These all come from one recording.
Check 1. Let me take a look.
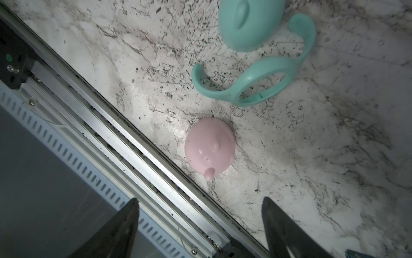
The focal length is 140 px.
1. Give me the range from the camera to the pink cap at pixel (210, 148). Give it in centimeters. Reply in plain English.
The distance between the lens and the pink cap at pixel (210, 148) is 16cm.
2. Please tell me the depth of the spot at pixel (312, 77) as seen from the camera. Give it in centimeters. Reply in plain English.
Measured from the camera, the spot at pixel (312, 77) is 18cm away.
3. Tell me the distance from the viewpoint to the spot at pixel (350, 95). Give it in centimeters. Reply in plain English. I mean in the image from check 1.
Relative to the camera, the spot at pixel (350, 95) sits at a depth of 17cm.
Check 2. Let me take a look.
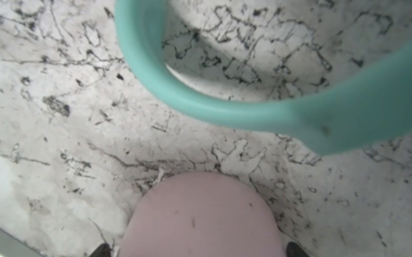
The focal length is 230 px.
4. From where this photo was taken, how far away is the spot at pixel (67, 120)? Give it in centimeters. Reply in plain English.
The range from the camera to the spot at pixel (67, 120) is 9cm.
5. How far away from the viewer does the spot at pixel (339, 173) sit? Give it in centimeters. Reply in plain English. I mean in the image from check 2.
The spot at pixel (339, 173) is at a depth of 9cm.
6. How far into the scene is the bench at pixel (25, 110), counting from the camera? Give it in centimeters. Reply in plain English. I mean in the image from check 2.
From where the picture was taken, the bench at pixel (25, 110) is about 9cm away.
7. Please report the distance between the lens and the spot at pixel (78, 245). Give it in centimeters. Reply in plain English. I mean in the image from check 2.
The camera is separated from the spot at pixel (78, 245) by 11cm.
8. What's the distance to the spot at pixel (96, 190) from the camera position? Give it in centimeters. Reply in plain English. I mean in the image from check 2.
The depth of the spot at pixel (96, 190) is 10cm.
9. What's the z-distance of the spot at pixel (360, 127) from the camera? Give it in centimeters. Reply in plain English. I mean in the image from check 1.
From where the picture was taken, the spot at pixel (360, 127) is about 18cm away.
